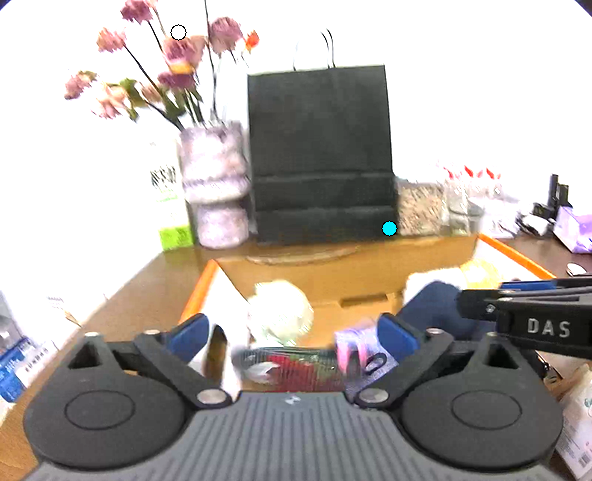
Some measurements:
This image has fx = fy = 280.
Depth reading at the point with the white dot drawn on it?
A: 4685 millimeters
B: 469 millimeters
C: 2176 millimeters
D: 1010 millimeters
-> B
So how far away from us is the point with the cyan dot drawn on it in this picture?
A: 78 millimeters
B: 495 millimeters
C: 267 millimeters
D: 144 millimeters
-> B
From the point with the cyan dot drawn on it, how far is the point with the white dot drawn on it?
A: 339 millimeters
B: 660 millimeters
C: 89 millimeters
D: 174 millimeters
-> B
